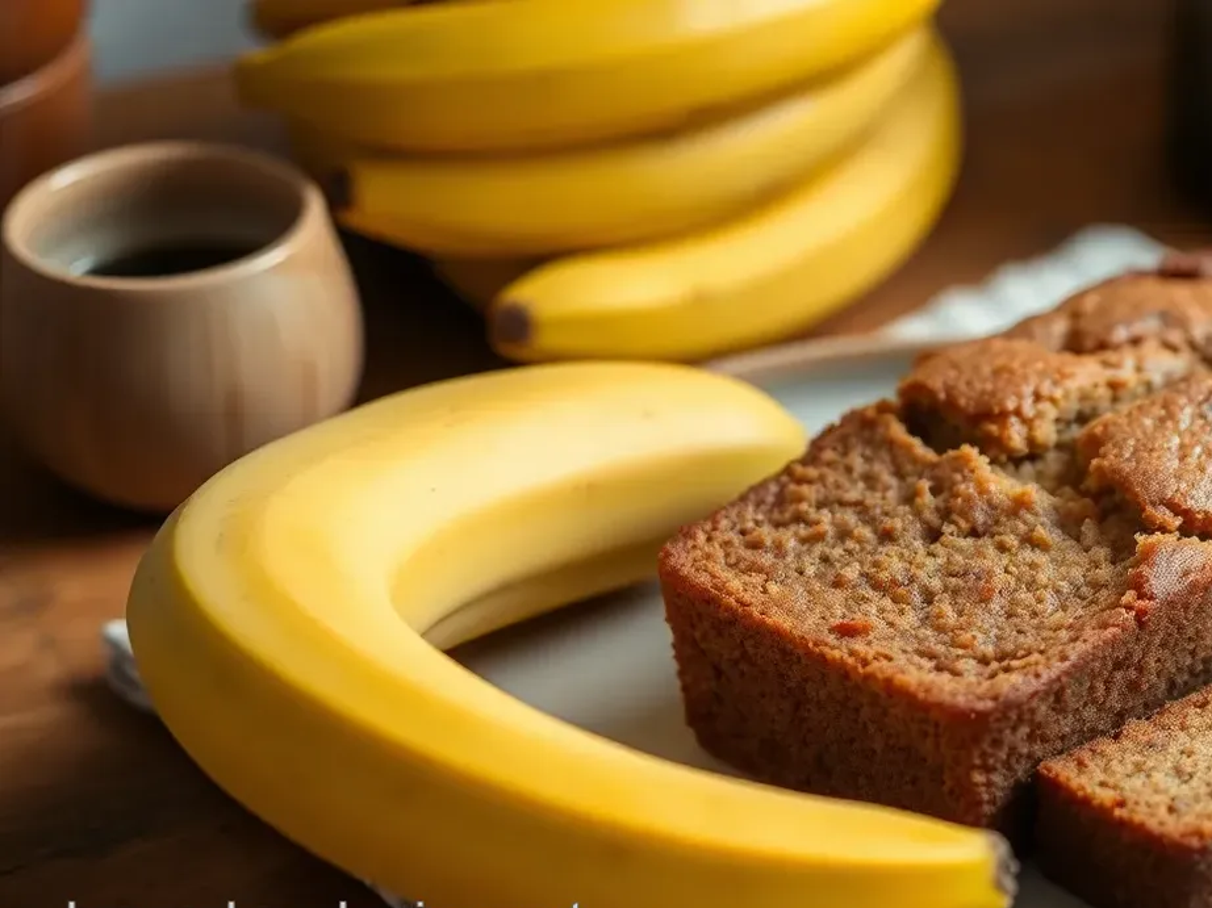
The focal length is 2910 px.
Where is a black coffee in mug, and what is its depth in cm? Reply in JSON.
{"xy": [163, 259], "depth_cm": 71.6}
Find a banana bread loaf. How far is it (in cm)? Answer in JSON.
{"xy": [1082, 531], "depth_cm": 62.2}
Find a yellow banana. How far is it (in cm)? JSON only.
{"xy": [477, 764], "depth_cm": 52.4}
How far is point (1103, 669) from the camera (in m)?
0.60
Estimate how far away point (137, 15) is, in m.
0.90
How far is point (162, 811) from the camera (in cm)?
62.6
